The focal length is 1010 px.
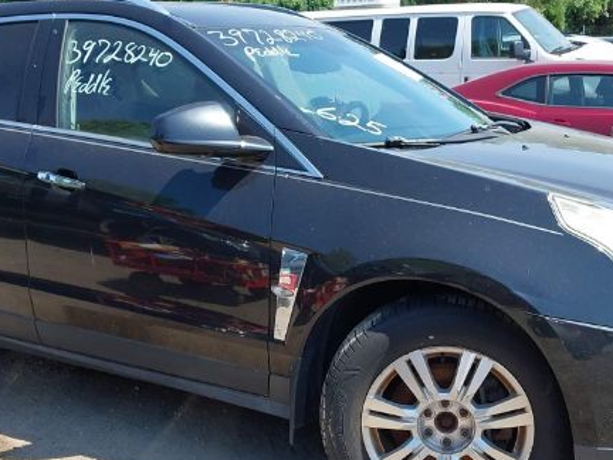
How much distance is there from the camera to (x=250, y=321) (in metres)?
3.64

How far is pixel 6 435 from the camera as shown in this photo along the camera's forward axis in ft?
14.3

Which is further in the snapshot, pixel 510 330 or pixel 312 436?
pixel 312 436

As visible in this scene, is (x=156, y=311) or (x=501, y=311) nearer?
(x=501, y=311)

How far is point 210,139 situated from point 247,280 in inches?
20.3

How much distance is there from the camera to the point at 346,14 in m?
13.4

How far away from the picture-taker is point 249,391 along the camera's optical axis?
3.74 m

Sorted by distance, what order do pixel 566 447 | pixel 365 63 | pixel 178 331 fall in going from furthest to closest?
pixel 365 63, pixel 178 331, pixel 566 447

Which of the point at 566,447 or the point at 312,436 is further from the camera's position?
the point at 312,436

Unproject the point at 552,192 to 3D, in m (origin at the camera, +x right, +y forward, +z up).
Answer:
(0.80, 3.30, 0.12)

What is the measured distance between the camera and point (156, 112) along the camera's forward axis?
3.97 m

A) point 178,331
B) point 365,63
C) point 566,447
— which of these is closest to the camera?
point 566,447

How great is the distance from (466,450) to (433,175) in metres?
0.92

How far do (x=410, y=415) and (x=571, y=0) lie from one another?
1337 inches

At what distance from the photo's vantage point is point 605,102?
9339 millimetres

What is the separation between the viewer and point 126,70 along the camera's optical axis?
4.10 m

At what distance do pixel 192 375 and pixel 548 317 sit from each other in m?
1.44

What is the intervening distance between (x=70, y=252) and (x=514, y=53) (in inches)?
382

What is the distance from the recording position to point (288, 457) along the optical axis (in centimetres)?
412

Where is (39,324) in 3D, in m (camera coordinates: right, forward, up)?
(-1.14, 4.26, -0.40)

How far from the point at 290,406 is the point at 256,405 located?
0.17 metres

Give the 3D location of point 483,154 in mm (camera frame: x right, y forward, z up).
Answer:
(653, 3762, 279)

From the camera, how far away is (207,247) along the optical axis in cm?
368
